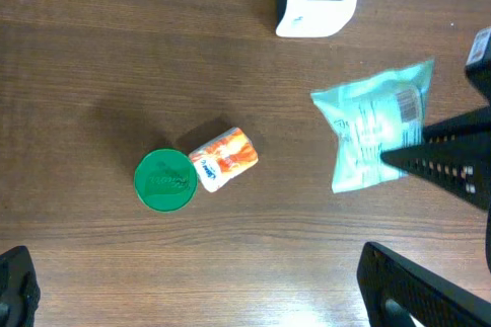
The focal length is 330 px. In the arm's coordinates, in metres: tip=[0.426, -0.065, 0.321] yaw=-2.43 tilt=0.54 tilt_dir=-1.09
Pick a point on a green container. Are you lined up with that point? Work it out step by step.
Green container: pixel (164, 172)
Going straight down, the gripper lands at: (164, 194)
Error right in the picture ≈ 0.000 m
Error up in the picture ≈ 0.023 m
Picture right, in the arm's axes = (cos(yaw), sin(yaw)) = (cos(-2.43), sin(-2.43)) = (-0.757, -0.653)
Picture up, in the arm's axes = (-sin(yaw), cos(yaw)) = (0.653, -0.757)
Move = error right * picture right + error up * picture up = 0.000 * (-0.757, -0.653) + 0.023 * (0.653, -0.757) = (0.015, -0.017) m
Goal = tip + move = (0.426, -0.065) + (0.015, -0.017) = (0.441, -0.082) m
Length of the move = sqrt(0.015^2 + (-0.017)^2) = 0.023 m
Lined up (within 0.02 m)? 0.023 >= 0.02, so no
